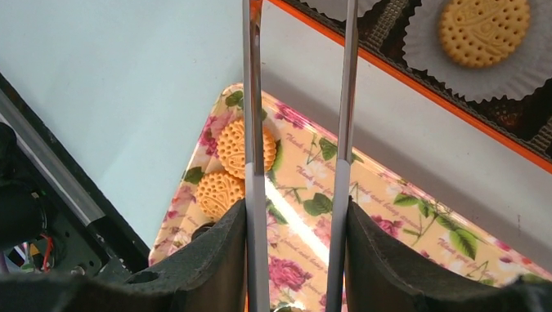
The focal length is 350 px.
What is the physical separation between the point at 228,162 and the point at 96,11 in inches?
7.03

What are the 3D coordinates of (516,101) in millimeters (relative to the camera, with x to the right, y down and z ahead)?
(143, -33, 200)

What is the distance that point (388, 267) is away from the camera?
3.06 inches

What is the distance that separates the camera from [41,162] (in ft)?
1.265

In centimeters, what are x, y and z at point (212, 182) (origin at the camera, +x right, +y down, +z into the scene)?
(-5.2, 2.2, 29.4)

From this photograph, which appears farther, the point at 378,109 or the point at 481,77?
the point at 378,109

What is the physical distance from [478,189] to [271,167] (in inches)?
5.90

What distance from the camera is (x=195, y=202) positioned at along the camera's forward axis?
0.318 meters

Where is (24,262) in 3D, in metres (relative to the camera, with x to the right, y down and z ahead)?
(-0.292, 0.125, 0.425)

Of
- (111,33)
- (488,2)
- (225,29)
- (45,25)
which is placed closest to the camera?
(488,2)

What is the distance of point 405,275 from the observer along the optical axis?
7.2cm

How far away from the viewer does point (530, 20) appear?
0.188 meters

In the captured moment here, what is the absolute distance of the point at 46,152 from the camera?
38.3cm

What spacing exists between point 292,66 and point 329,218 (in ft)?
0.394

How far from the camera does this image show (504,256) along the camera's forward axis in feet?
0.755

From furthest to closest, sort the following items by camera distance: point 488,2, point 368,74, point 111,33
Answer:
point 111,33, point 368,74, point 488,2

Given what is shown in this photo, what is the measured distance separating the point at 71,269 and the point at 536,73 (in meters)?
0.458

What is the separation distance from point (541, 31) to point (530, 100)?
38 mm

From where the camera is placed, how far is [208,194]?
0.298m

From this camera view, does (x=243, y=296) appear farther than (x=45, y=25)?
No

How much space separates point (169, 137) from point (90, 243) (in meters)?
0.158

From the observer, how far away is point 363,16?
221 mm

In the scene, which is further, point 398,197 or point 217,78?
point 217,78
